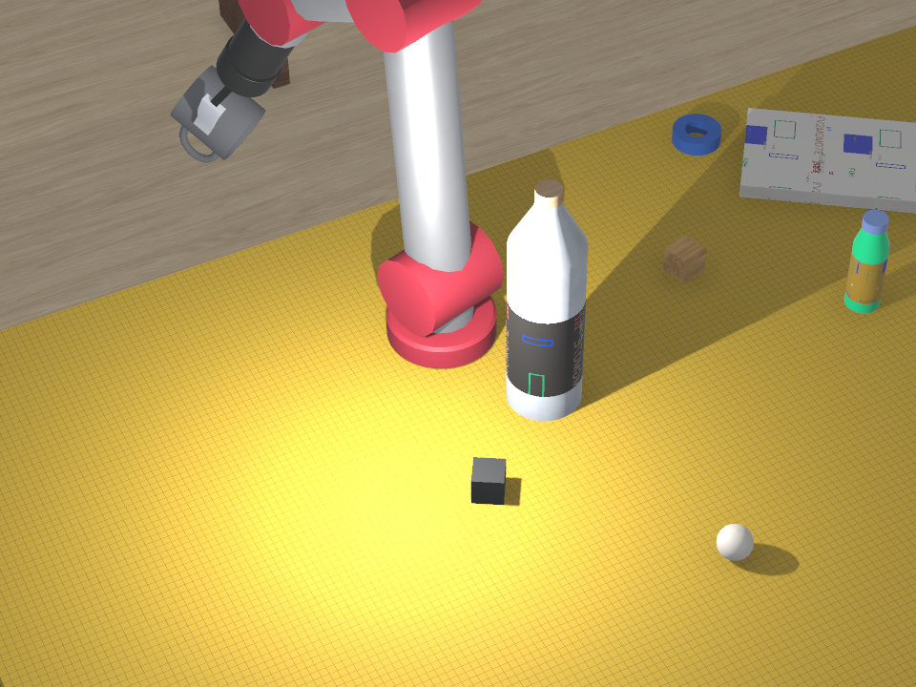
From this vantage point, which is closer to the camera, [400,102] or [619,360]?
[400,102]

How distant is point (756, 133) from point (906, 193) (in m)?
0.22

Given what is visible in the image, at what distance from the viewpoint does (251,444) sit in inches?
93.69

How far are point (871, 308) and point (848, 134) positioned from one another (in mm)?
318

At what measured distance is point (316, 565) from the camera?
2252 millimetres

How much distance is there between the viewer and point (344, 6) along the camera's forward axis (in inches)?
89.03

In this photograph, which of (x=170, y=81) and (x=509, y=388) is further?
(x=170, y=81)

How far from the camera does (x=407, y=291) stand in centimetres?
240.6

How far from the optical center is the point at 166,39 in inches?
164.69

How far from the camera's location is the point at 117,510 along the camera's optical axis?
2.31 m

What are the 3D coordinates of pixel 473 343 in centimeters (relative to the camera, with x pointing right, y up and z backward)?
(1.8, 0.1, -244.7)

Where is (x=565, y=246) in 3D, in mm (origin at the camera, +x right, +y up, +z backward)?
(115, 103, -2234)

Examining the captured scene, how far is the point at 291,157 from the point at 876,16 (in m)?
1.23

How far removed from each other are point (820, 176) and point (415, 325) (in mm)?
597

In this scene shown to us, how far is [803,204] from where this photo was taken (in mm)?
2666

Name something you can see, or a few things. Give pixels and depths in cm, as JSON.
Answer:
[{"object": "ball", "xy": [735, 542], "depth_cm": 222.3}]

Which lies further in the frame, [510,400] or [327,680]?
[510,400]

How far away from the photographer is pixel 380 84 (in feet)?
13.36
